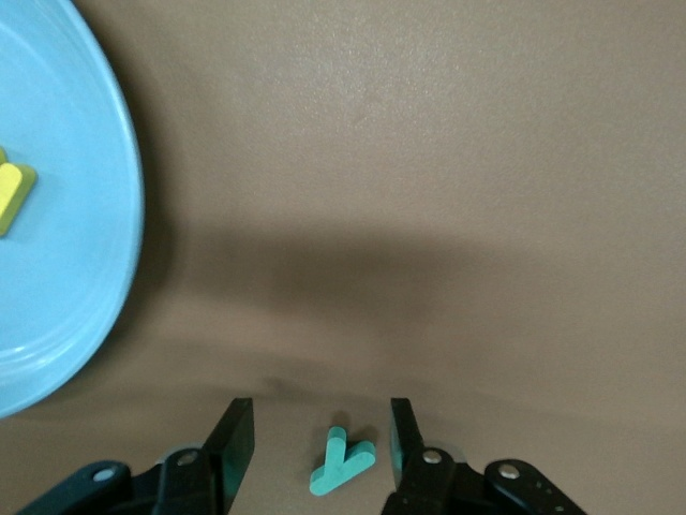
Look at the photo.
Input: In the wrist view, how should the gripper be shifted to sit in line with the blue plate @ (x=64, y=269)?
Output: Left: 4.1 inches, up: 2.3 inches
